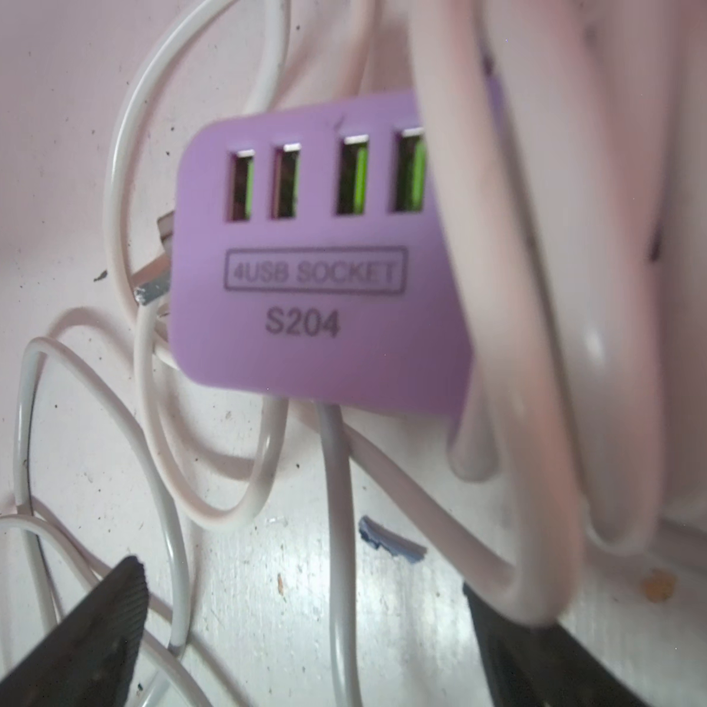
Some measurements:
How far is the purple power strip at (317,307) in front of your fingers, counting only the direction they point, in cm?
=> 0.5
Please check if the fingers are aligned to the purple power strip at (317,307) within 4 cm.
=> no
